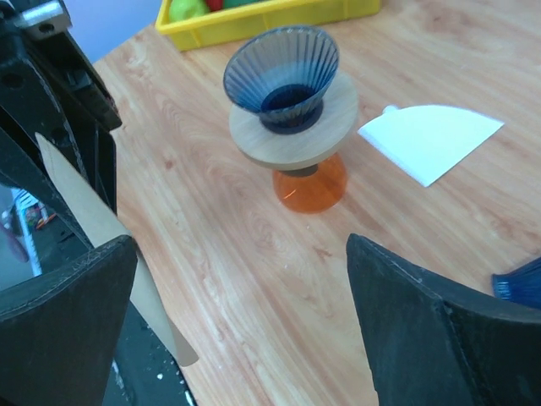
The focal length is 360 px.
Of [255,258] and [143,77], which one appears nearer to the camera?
[255,258]

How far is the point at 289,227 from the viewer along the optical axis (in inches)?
17.25

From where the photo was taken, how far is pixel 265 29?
0.589 m

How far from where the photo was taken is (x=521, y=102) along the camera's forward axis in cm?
44.4

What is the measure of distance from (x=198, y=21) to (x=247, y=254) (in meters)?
0.384

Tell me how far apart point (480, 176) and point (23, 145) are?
16.91 inches

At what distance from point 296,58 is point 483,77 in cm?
28.7

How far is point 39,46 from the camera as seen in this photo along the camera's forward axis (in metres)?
0.156

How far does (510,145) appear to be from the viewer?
0.424 meters

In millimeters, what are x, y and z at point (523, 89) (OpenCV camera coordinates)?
(300, -135, 452)

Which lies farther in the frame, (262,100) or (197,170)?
(197,170)

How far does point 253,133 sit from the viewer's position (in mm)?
334

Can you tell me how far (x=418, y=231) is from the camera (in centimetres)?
40.3

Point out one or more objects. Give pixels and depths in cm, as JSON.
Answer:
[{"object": "blue ribbed dripper", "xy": [281, 79], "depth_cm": 34.0}, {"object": "white paper filter", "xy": [432, 139], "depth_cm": 44.8}]

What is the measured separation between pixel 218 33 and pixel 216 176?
10.53 inches

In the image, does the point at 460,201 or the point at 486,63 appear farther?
the point at 486,63

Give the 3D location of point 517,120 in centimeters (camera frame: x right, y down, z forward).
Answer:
(28.2, -9.5, 43.5)

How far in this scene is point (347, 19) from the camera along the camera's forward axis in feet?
1.891
